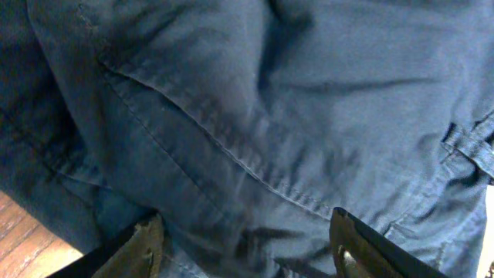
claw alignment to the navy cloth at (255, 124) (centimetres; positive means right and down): [0, -3]
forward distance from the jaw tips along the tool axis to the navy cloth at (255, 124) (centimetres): 3
